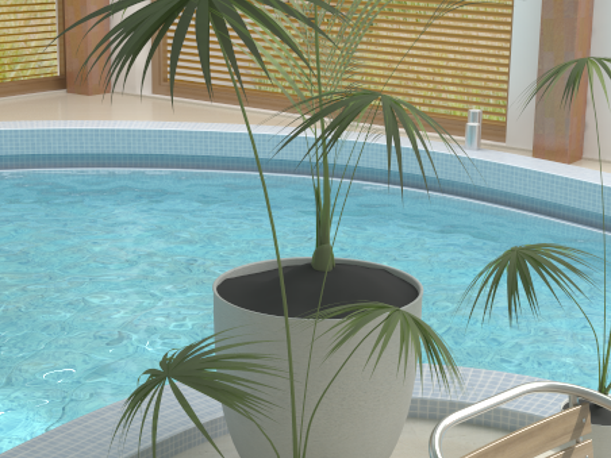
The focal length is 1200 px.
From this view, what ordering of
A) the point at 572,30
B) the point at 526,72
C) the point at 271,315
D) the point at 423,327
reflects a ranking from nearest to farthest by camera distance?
1. the point at 423,327
2. the point at 271,315
3. the point at 572,30
4. the point at 526,72

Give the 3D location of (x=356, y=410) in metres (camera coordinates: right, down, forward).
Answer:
(0.15, 0.54, 3.58)

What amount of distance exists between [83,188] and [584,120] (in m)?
3.84

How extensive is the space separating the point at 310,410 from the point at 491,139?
21.8ft

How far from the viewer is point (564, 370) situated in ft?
18.2

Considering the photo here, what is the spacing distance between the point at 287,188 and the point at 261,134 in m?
0.63

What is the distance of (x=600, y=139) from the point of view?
910 centimetres

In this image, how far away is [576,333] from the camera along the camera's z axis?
6.07 m

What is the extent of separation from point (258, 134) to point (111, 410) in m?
5.52

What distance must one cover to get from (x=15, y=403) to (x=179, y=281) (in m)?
1.81

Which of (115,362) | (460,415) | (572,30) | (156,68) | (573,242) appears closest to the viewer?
(460,415)

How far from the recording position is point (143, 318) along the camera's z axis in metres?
6.23

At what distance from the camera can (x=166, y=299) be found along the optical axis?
6.54m

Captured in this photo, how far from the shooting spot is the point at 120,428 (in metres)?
4.10

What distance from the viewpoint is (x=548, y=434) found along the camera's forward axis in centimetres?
273

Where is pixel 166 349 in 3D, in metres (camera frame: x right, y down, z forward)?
(-0.65, 0.57, 5.80)

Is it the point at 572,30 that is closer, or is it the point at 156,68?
the point at 572,30

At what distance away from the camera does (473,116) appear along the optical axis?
937 cm

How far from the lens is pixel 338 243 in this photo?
302 inches

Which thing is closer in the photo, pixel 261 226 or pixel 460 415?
pixel 460 415

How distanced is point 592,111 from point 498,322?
3415mm

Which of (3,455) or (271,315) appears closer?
(271,315)

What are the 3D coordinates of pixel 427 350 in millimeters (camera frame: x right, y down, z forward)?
(298, 296, 2904)
